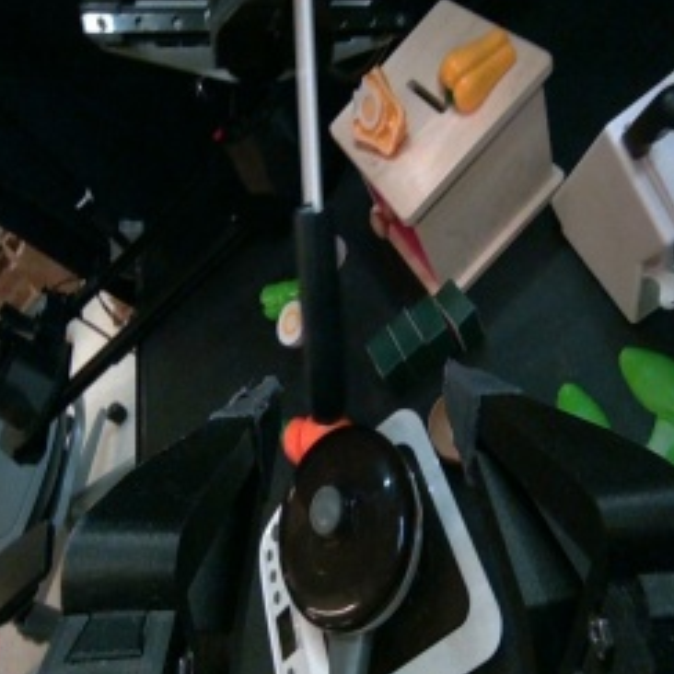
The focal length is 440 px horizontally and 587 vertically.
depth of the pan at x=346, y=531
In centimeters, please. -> 30.2 cm
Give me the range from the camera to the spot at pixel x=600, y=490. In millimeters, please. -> 74 mm
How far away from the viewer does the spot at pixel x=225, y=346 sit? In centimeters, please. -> 57.6 cm
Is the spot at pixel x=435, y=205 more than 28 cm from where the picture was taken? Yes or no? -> yes
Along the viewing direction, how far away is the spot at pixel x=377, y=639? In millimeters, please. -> 311 mm
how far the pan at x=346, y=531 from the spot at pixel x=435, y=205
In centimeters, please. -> 21.0 cm
